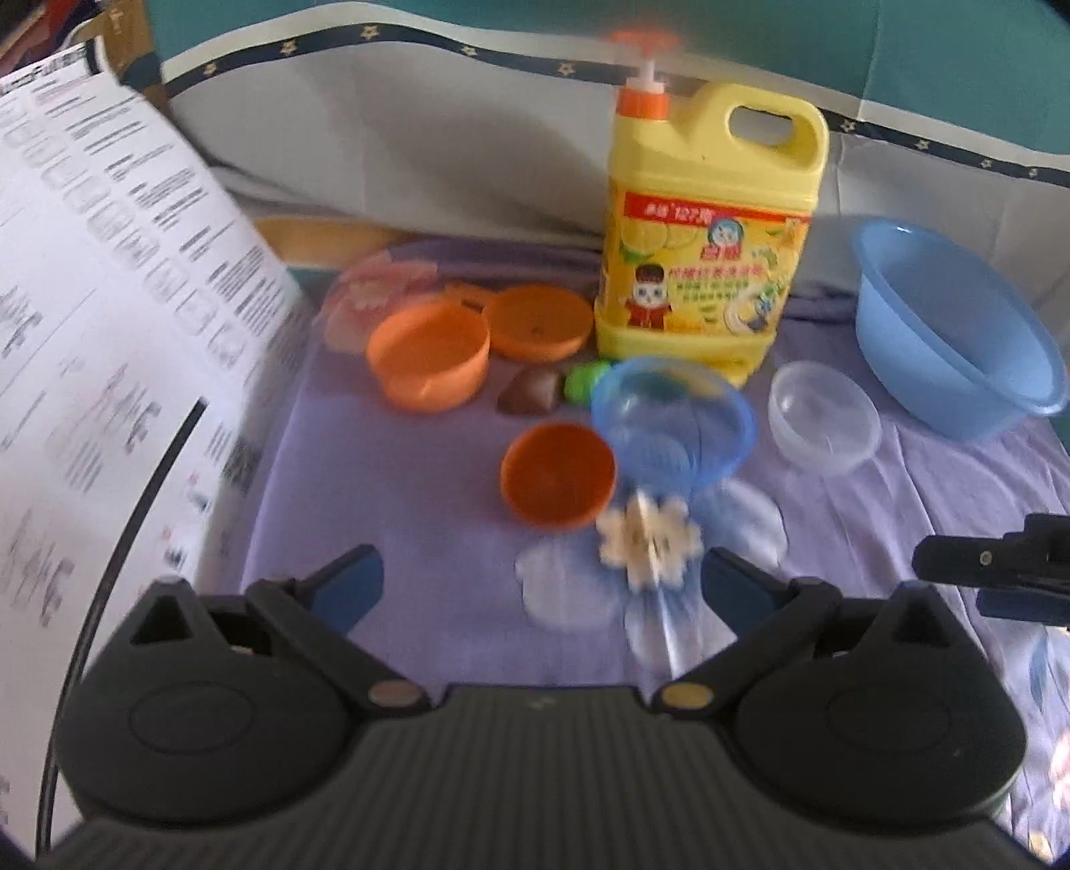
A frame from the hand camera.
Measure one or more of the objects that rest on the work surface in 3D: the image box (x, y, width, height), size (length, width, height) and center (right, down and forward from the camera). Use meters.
- orange bowl: [500, 423, 116, 107]; [0.062, 0.059, 0.037]; [0.013, 0.030, 0.292] m
- transparent blue bowl: [591, 357, 165, 140]; [0.105, 0.092, 0.041]; [0.090, -0.006, 0.321] m

